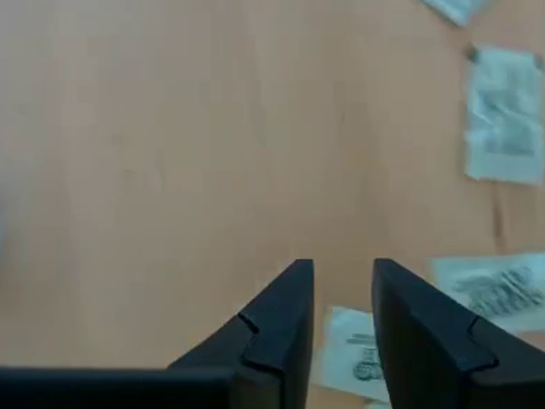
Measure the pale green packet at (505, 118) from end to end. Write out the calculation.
Physical size ≈ 5.9 cm
Endpoints: (505, 49), (505, 179)
Apparent size = 179 - 49 = 130 px
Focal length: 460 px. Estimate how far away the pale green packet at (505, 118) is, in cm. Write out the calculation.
Distance = focal length · physical size / apparent size = 460 · 5.9 / 130 = 20.9 cm
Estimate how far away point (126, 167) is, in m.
0.204
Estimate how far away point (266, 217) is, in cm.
19.9
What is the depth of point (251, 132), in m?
0.204
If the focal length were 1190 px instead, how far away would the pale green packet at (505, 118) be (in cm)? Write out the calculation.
Distance = focal length · physical size / apparent size = 1190 · 5.9 / 130 = 54.0 cm
